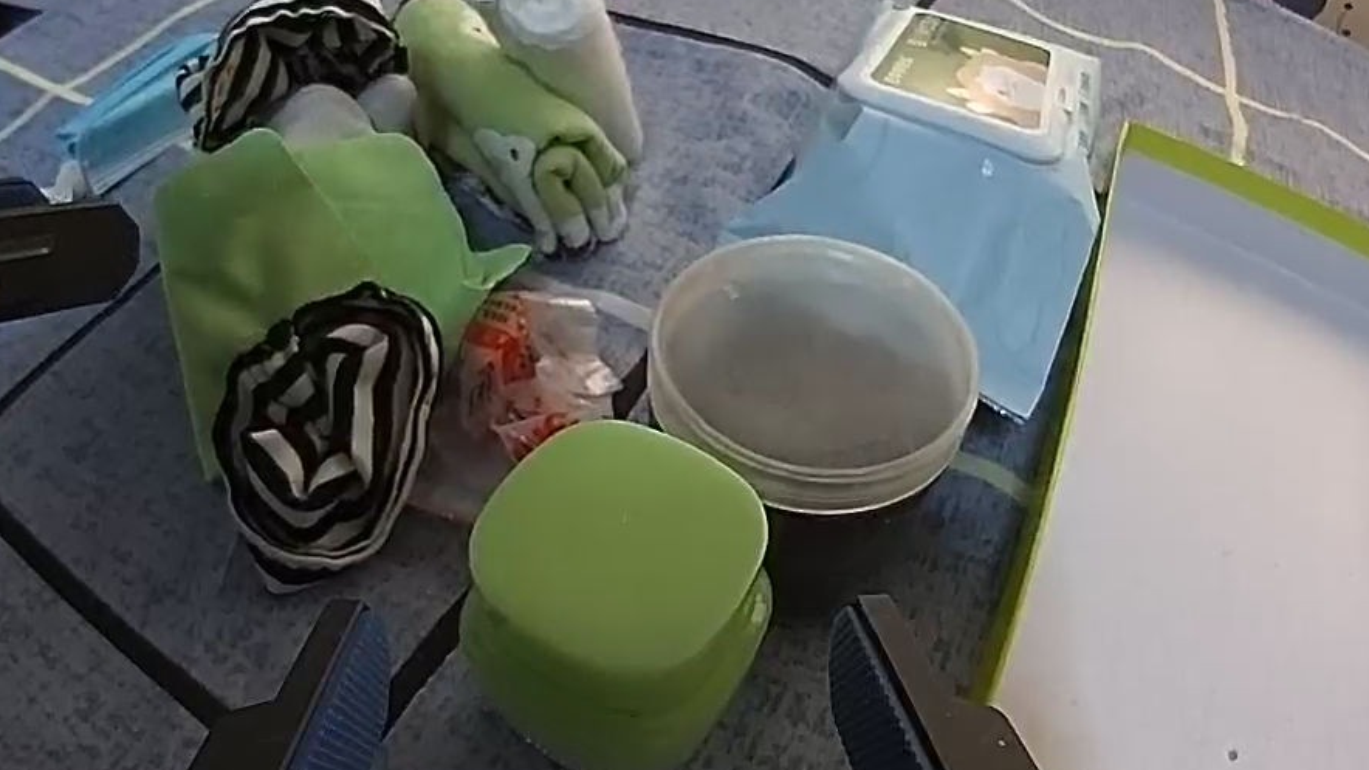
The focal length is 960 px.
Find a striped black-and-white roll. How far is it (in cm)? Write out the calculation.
Position in the image: (329, 428)
Opposite edges: (280, 588), (361, 282)
Apparent span = sqrt((361 - 280)^2 + (588 - 282)^2) = 317 px
Real span: about 7.7 cm
Depth = focal length * real span / apparent span = 960 * 7.7 / 317 = 23.3 cm
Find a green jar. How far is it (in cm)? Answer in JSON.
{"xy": [615, 591], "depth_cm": 15.5}
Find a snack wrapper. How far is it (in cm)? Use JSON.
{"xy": [530, 374], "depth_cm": 22.8}
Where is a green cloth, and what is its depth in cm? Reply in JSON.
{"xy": [298, 234], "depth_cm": 23.7}
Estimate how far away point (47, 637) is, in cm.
20.6
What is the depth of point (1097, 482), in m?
0.236
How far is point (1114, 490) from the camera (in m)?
0.234
